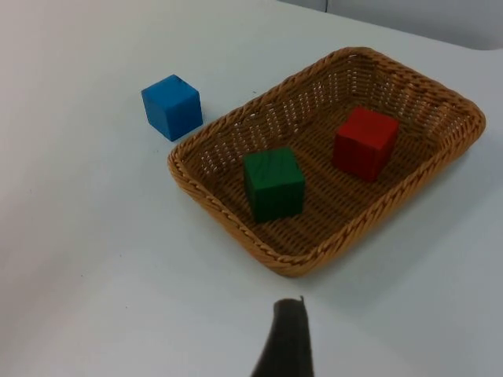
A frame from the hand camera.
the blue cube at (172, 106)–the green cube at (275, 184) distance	17.6cm
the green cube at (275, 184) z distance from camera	44.5cm
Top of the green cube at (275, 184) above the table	6.2cm
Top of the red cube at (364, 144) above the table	6.3cm
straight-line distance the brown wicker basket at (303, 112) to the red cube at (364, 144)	11.1cm
